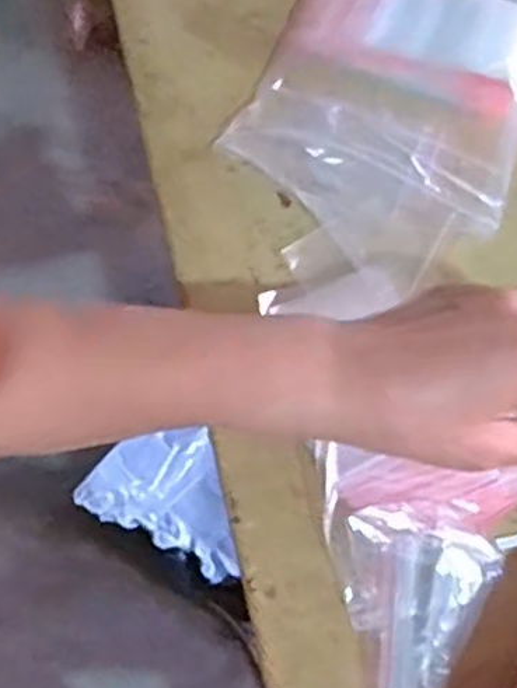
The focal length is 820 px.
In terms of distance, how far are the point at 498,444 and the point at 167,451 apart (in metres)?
0.834

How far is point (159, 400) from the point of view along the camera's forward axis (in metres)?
0.324

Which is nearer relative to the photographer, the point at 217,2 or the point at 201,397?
the point at 201,397

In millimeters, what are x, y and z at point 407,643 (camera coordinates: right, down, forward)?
(64, 130, 350)

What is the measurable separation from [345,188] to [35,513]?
83.6 centimetres

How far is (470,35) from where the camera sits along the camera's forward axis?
0.516 m

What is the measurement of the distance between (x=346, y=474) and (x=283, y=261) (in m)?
0.135

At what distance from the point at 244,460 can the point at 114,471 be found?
71.9 centimetres

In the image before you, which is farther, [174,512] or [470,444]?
[174,512]

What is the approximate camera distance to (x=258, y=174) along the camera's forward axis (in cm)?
49.2

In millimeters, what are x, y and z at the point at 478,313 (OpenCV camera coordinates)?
(87, -12, 321)

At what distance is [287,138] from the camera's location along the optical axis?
476 mm

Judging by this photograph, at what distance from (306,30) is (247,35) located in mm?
48

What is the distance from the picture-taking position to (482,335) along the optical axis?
31.2 cm

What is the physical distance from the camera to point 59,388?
12.88 inches

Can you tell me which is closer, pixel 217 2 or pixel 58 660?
pixel 217 2

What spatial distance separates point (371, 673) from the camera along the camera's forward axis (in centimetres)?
34.8

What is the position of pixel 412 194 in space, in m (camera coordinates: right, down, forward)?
(0.088, -0.085, 0.466)

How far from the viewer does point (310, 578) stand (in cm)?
36.9

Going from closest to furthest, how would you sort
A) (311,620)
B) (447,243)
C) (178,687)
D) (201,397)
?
(201,397) → (311,620) → (447,243) → (178,687)

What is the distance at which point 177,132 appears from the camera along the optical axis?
1.643 ft

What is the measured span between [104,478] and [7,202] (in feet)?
1.732

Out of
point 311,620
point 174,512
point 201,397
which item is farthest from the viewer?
point 174,512
